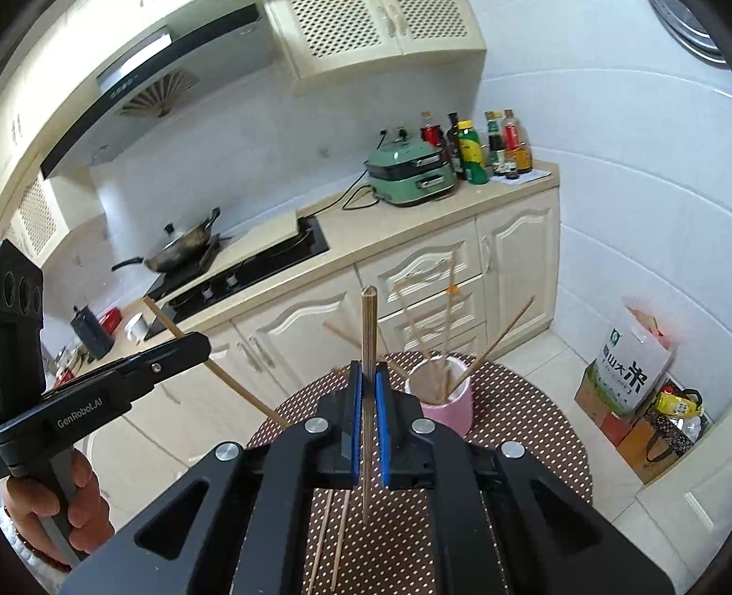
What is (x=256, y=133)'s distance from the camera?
1.004 meters

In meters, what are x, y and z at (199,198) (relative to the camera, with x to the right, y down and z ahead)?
(-0.739, -0.439, 1.066)

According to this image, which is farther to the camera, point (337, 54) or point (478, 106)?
point (478, 106)

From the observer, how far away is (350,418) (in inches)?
3.33

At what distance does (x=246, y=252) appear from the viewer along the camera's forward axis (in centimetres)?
84.5

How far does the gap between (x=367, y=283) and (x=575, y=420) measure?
976 millimetres

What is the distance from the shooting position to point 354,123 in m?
1.074

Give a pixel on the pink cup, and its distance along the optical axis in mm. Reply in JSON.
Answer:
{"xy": [449, 405], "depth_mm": 298}

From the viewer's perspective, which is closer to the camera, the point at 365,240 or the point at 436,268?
the point at 365,240

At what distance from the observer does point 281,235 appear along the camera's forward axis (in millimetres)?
847

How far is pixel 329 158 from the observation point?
1133 millimetres

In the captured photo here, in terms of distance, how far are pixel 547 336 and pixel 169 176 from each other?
6.306 feet

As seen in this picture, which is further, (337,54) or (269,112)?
(269,112)

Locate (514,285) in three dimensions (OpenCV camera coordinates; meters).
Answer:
(0.568, -0.045, 0.999)

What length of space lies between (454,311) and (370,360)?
923mm

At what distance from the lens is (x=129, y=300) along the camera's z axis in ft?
3.866

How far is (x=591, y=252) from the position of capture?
2.592 ft

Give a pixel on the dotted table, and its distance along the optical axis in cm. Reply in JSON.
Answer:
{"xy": [530, 414], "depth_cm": 33.8}

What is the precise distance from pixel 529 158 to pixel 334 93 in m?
0.831
